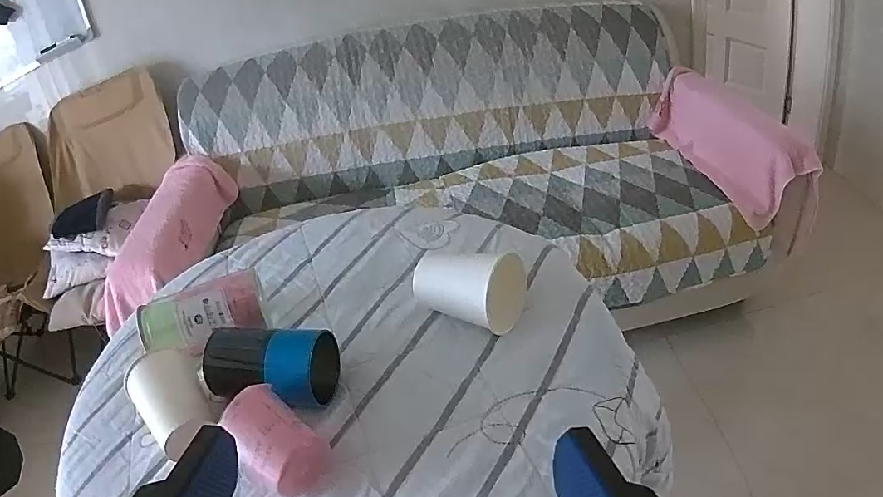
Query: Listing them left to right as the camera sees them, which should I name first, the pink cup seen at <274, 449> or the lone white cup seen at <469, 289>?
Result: The pink cup.
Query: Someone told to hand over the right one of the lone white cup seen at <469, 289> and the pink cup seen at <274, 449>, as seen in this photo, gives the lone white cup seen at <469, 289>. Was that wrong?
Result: No.
